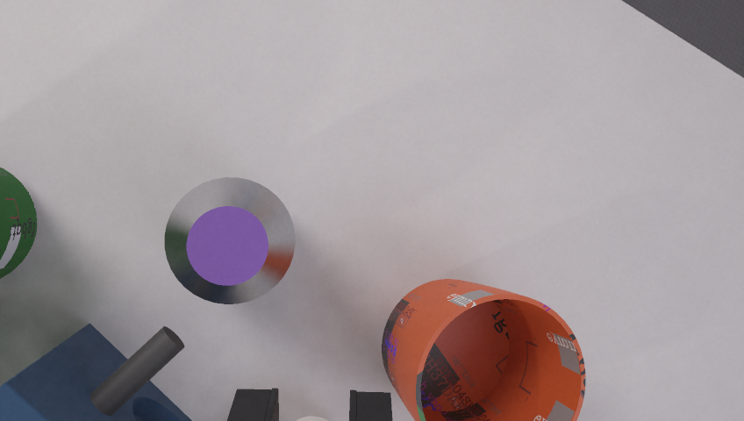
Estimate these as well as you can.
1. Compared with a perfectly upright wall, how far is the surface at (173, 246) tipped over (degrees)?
~33°
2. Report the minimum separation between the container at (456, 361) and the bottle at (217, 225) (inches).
~3 inches
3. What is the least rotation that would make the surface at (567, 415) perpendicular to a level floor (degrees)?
~0°
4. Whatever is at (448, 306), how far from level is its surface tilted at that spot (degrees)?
~89°
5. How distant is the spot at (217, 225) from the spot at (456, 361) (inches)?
~8 inches
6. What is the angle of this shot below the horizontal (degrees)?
~78°
